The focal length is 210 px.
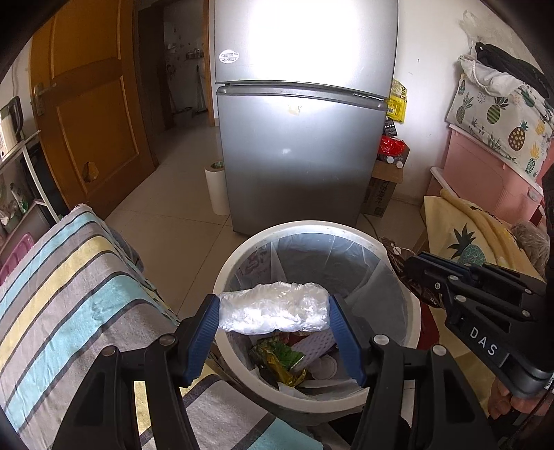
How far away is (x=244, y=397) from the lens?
12.9 centimetres

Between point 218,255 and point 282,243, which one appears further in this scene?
point 218,255

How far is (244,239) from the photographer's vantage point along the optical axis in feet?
3.029

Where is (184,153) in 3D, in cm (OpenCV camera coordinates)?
(-79.4, -78.6, 164.4)

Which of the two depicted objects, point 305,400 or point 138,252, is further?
point 138,252

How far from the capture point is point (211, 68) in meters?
1.674

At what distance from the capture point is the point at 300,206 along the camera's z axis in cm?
71.7

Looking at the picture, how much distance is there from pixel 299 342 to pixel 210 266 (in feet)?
1.978

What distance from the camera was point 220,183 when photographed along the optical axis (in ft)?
2.951

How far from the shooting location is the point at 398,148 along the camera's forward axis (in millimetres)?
738

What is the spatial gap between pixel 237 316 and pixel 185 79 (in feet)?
12.031

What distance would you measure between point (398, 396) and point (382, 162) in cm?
96.5

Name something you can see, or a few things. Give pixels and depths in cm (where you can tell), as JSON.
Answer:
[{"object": "silver fridge", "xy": [301, 138], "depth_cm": 54.0}, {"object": "crumpled clear plastic wrap", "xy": [274, 308]}, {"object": "paper roll", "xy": [216, 187], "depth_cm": 91.5}, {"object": "white trash bin", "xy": [412, 311], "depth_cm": 20.2}, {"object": "striped cloth", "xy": [62, 294]}, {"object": "cardboard box", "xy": [384, 187], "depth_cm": 91.4}]

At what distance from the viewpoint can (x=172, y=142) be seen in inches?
74.23

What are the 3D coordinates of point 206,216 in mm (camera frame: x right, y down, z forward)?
(-343, -128, 1035)

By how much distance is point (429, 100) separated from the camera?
0.675 meters

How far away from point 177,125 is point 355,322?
3168mm

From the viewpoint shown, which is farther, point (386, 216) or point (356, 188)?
point (386, 216)
